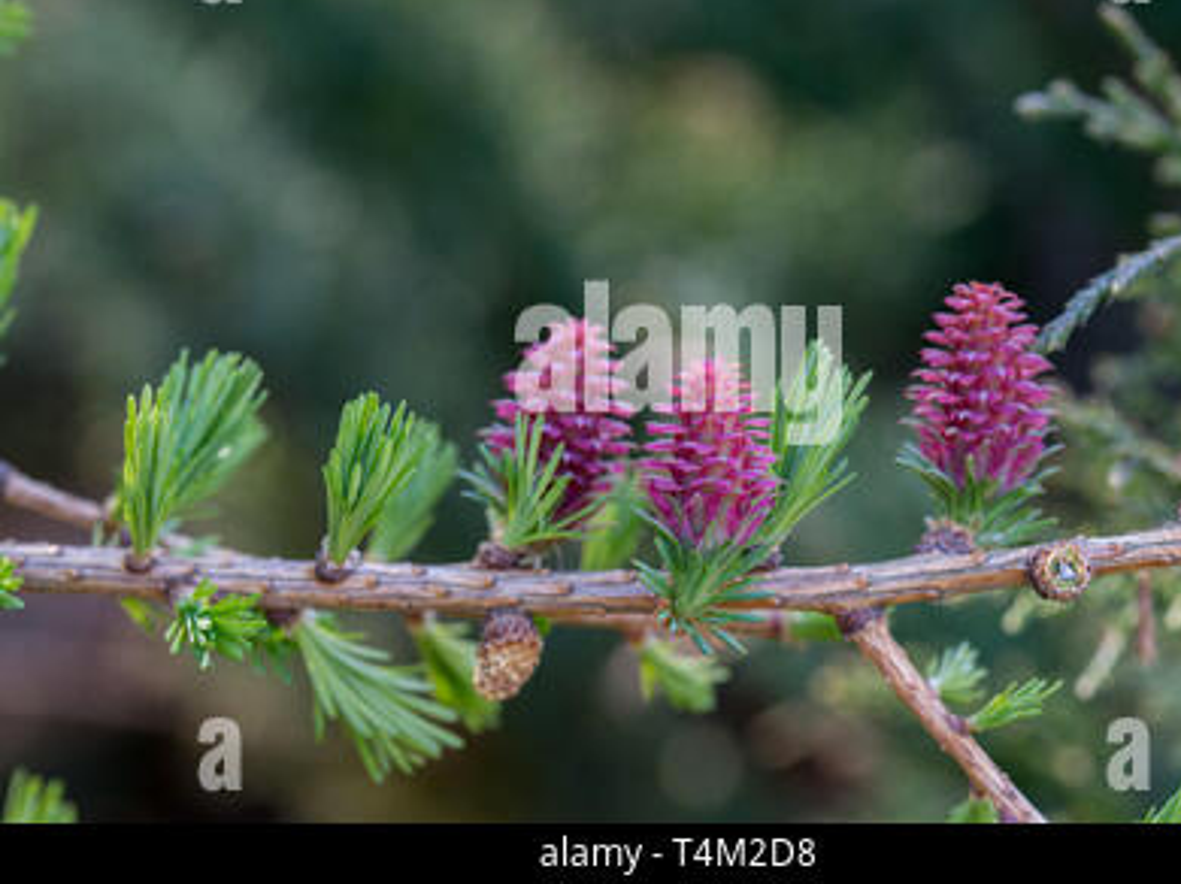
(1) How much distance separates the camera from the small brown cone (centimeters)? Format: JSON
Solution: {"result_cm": 21.0}
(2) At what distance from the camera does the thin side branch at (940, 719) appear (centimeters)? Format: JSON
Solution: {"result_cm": 20.8}
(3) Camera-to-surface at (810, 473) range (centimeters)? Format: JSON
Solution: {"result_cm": 20.7}
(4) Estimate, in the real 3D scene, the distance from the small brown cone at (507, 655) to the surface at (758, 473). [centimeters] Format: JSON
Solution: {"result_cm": 3.4}
